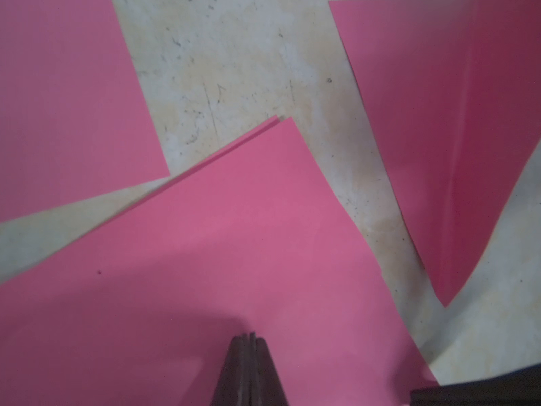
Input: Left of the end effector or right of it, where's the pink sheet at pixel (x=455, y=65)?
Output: right
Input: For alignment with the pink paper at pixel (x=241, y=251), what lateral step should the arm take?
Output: right: 1mm
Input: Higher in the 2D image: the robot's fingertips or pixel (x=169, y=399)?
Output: the robot's fingertips
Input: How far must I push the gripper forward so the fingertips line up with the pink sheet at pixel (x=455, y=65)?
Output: 134mm
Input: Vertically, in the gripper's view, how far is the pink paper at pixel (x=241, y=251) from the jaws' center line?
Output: up: 31mm
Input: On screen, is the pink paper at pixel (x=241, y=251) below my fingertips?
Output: no
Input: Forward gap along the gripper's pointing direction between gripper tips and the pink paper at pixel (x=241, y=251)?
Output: 15mm
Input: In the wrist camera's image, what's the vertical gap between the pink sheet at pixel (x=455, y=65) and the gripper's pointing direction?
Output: up: 103mm
